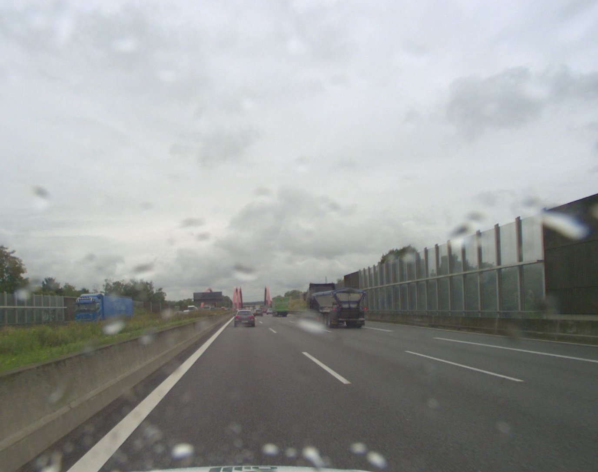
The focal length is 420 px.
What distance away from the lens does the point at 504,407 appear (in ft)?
21.0

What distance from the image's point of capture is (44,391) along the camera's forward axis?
4.34 meters

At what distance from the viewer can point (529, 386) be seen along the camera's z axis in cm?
824

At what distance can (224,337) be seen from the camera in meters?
21.4

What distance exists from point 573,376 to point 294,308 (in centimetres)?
6958

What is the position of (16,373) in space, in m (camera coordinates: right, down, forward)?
(-2.96, 1.40, 3.86)

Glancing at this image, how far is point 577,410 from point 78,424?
694cm

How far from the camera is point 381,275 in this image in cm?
4951

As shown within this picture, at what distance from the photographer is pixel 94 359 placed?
19.8 feet

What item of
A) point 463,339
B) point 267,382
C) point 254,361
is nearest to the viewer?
point 267,382

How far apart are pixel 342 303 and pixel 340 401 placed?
23441 millimetres

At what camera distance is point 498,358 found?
12.3 m

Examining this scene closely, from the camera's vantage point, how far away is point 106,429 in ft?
15.7

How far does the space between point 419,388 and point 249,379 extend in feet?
11.0

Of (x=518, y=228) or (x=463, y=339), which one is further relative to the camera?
(x=518, y=228)

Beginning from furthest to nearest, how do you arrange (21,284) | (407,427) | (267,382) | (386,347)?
(21,284)
(386,347)
(267,382)
(407,427)

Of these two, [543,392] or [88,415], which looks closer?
[88,415]

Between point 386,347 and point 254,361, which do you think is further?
point 386,347

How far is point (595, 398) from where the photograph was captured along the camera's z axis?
7.21 m

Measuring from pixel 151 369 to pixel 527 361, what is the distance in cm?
990

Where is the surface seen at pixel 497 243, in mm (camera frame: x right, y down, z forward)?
(11778, 733, 28177)

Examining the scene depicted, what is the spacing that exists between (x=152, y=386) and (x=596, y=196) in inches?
835

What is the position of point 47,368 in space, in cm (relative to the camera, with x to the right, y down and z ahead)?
(-305, 155, 451)
